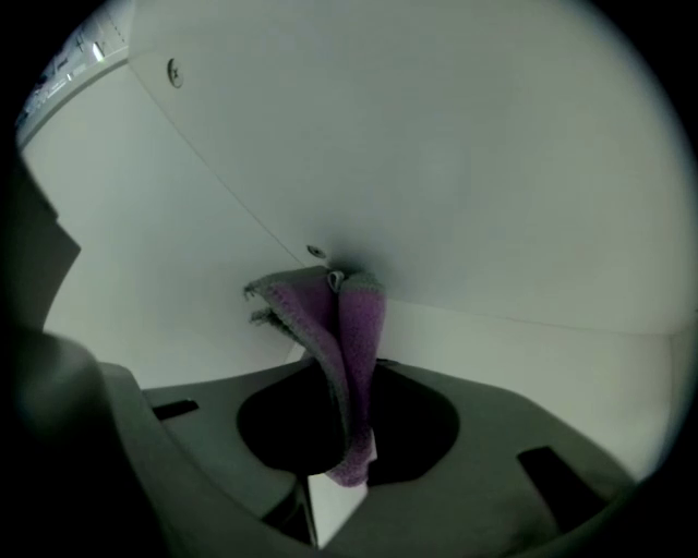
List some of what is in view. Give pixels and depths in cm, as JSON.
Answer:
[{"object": "purple cloth", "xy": [356, 323], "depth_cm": 8.1}]

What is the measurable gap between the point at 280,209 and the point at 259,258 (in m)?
0.046

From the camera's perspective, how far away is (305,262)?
142 mm

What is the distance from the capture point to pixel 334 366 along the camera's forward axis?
0.241ft

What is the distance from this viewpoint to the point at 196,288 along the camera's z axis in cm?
8.0

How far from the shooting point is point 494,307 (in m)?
0.085

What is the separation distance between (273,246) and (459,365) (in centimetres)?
15.8

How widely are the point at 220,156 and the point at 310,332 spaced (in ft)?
0.349

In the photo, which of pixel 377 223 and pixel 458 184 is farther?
pixel 377 223

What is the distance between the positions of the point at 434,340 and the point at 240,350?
0.143 m

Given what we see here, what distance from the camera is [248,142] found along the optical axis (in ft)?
0.176

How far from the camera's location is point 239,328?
0.350 ft

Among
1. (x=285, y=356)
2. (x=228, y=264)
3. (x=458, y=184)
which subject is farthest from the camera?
(x=285, y=356)

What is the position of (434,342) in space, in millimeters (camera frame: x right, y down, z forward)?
(57, 45, 100)

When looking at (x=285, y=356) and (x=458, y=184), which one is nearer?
(x=458, y=184)

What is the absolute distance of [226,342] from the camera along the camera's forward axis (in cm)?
9.8

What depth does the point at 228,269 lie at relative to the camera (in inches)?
3.80

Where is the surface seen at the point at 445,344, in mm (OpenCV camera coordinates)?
(64, 45, 96)
